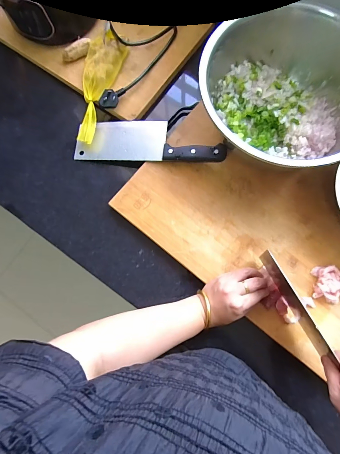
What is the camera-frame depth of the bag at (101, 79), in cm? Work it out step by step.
Edges: (117, 40), (77, 139)
Physical size across the line of sight ≈ 20.3 cm
Apparent size = √((117 − 77)² + (139 − 40)²) = 107 px
Focal length ≈ 270 px
Depth = focal length × physical size / apparent size = 270 × 20.3 / 107 = 51.2 cm
